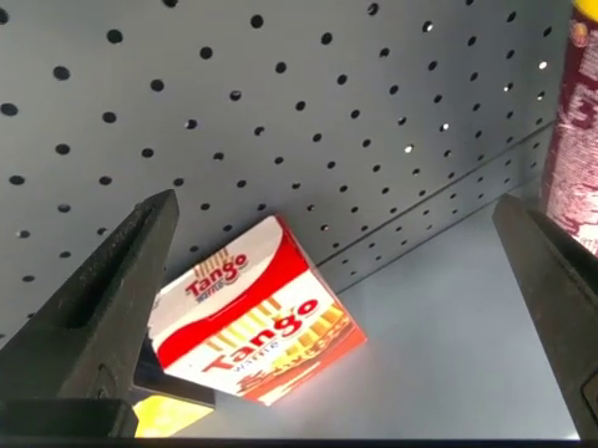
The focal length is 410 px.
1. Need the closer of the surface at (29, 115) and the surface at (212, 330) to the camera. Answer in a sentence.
Pretty sure it's the surface at (29, 115).
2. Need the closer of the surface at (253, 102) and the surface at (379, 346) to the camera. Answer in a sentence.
Pretty sure it's the surface at (253, 102).
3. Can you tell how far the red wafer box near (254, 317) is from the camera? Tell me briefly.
Approximately 229 millimeters.
